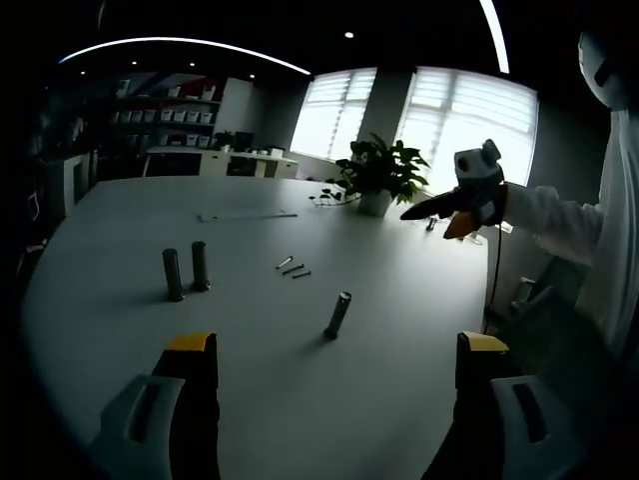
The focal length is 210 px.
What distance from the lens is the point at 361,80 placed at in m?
2.66

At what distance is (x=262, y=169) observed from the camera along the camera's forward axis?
3.33m

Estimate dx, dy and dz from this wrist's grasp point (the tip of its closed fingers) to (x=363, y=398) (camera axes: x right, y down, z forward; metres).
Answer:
(0.027, 0.094, 0.052)

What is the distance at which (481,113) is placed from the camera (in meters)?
1.62

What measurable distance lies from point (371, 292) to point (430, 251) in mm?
421

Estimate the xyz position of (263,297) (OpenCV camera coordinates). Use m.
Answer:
(-0.096, 0.072, 0.270)

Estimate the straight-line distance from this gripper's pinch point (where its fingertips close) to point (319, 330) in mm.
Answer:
139

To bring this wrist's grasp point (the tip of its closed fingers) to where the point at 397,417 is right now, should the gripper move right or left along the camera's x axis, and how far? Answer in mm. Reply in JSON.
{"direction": "right", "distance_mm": 60}

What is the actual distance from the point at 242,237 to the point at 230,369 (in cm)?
29.6

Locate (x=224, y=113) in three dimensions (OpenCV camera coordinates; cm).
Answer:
(-256.9, -306.7, 378.5)

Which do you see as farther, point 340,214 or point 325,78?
point 325,78

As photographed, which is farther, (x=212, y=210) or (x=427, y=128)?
(x=427, y=128)

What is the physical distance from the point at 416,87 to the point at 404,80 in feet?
0.68

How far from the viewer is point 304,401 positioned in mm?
152

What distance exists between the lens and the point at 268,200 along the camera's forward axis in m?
0.70

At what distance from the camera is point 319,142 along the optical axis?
11.291 ft

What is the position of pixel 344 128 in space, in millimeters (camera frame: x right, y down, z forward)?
(185, -1849, 3026)

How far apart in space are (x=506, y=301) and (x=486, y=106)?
7.269ft

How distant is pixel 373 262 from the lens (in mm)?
469

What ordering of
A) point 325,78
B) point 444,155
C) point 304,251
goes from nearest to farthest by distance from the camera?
point 304,251, point 444,155, point 325,78

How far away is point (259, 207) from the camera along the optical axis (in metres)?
0.61

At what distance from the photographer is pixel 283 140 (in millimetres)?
4070

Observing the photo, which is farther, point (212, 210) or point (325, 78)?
point (325, 78)

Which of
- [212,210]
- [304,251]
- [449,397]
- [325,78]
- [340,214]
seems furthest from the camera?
[325,78]

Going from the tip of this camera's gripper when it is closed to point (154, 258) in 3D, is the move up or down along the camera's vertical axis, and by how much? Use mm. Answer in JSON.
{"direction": "up", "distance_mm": 35}

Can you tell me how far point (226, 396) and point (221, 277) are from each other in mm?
183

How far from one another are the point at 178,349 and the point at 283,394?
0.13m
